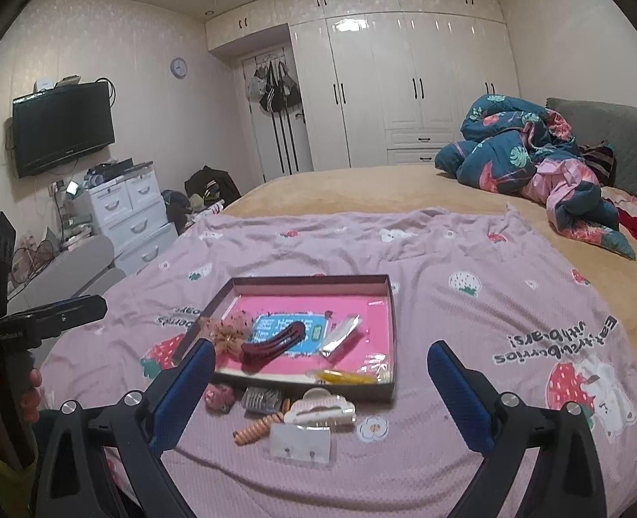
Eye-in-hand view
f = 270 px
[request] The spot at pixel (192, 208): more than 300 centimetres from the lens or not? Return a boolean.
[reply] false
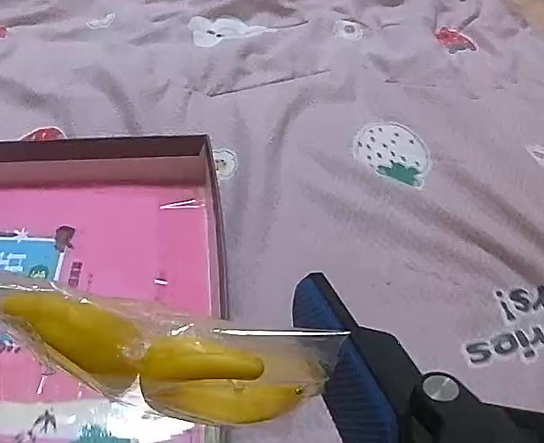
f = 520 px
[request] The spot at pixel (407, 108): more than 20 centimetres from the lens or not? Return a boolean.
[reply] true
